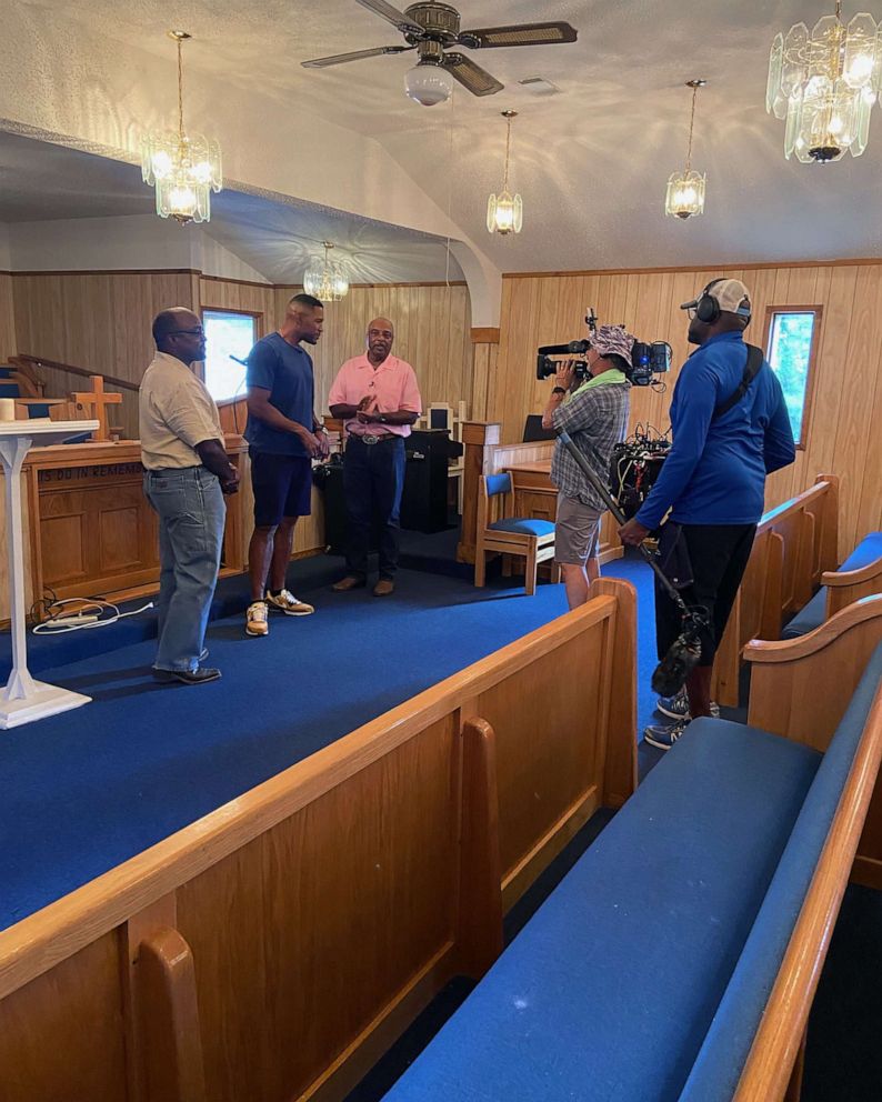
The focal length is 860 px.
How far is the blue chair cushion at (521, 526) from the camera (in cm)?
512.1
